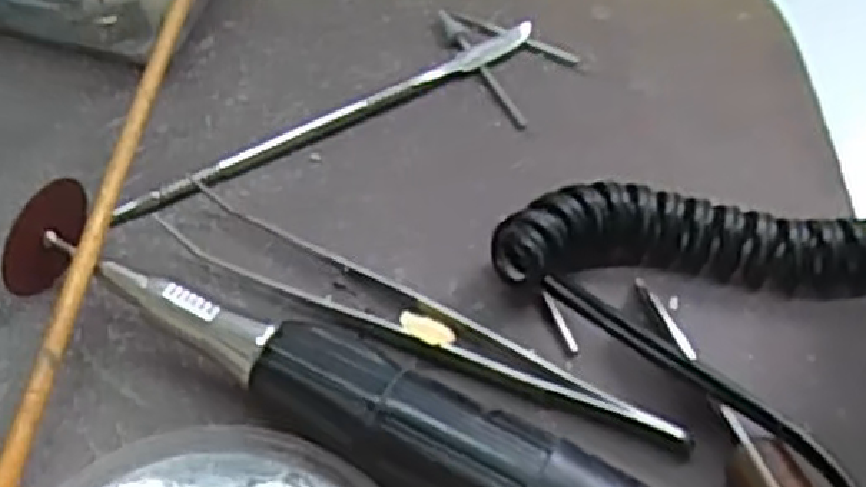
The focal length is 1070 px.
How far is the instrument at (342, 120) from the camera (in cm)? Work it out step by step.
Edges: (113, 223), (533, 32)
Physical size across the line of sight ≈ 13.3 cm
Apparent size = sqrt((533 - 113)^2 + (223 - 32)^2) = 461 px
Distance = focal length * physical size / apparent size = 1070 * 13.3 / 461 = 30.9 cm
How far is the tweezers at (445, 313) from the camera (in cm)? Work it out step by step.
Edges: (186, 181), (691, 447)
Physical size across the line of sight ≈ 14.8 cm
Apparent size = sqrt((691 - 186)^2 + (447 - 181)^2) = 571 px
Distance = focal length * physical size / apparent size = 1070 * 14.8 / 571 = 27.7 cm
